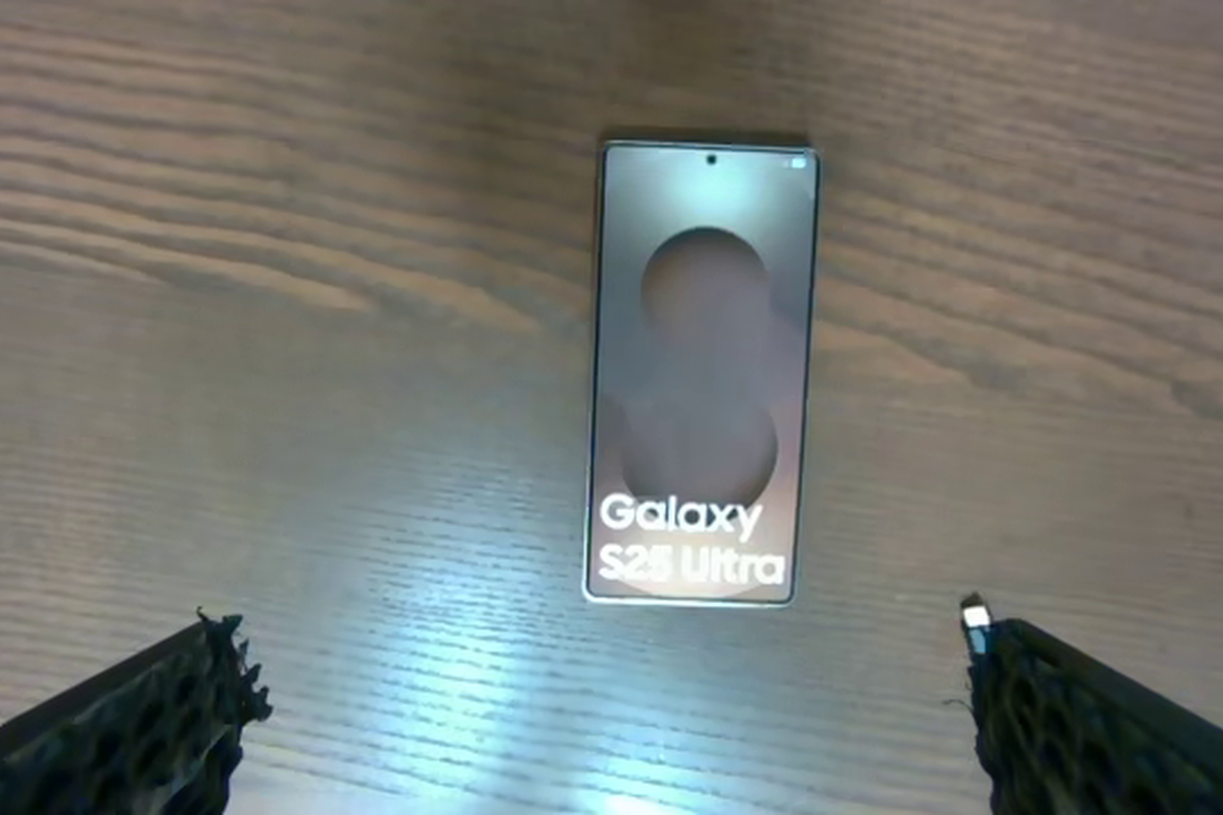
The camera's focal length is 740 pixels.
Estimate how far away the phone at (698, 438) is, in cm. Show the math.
Real size ~ 16.1 cm
Edges: (692, 602), (710, 140)
Size in pixels = sqrt((710 - 692)**2 + (602 - 140)**2) = 462 px
Distance from the camera = focal length * real size / size in pixels = 740 * 16.1 / 462 = 25.8 cm
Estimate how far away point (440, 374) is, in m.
0.264
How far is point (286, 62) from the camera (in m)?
0.254
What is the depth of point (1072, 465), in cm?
27.6
